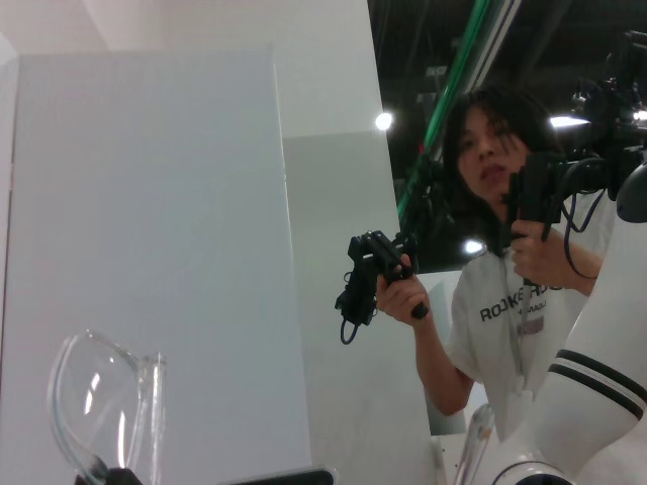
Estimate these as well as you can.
How much more depth does point [392, 61] have than point [16, 159]? A rough figure will do.
roughly 4.3m
Estimate the distance from the camera to point [396, 446]. A rough figure will do.
roughly 1.8m
Give the depth of point [245, 195] relative to the camera. A rough figure will do.
roughly 0.9m
Which is farther away in this picture, point [224, 442] or point [151, 36]?
point [151, 36]
Give me the range from the camera to point [302, 21]. A rough figure will do.
roughly 2.3m
